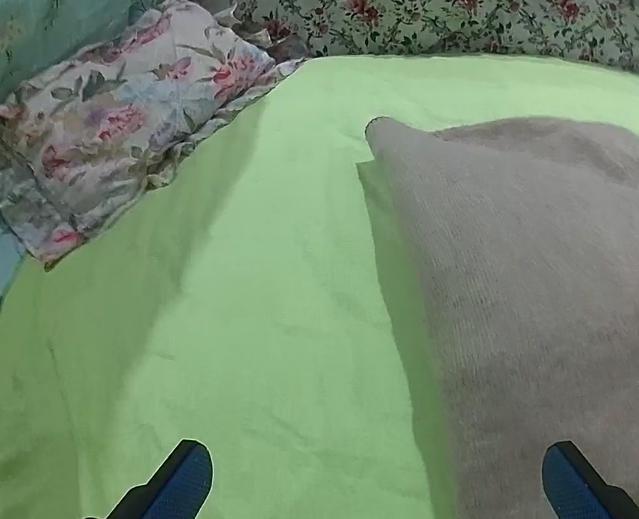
[request] Tell me: the spot at (607, 258) or the spot at (619, 167), which is nearer the camera?
[reply] spot at (607, 258)
[request] From the camera's point of view, is the spot at (188, 66) or the spot at (82, 346) farther away?
[reply] spot at (188, 66)
[request] From the camera's point of view, is the spot at (376, 2) or the spot at (284, 396) farther away?
[reply] spot at (376, 2)
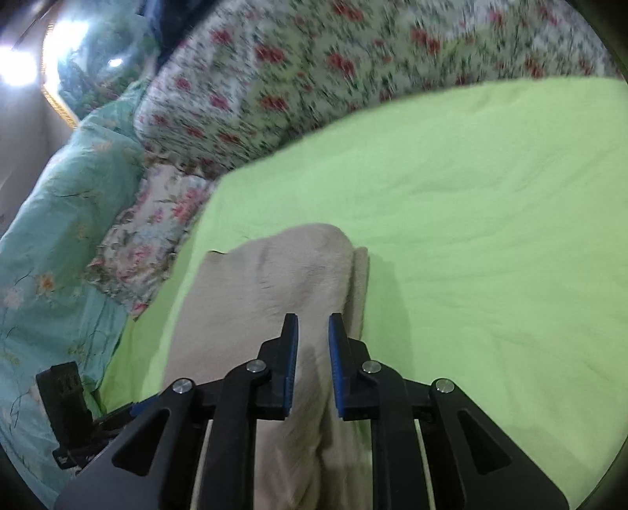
[request] Tell me: the spot at (287, 190) or the spot at (193, 181), which is nearer the camera?
[reply] spot at (287, 190)
[request] From the camera's point of view, is the spot at (246, 288) or the spot at (127, 299) farther away?
[reply] spot at (127, 299)
[request] From the camera's point of view, is the spot at (408, 110) or the spot at (459, 239) farther away?
[reply] spot at (408, 110)
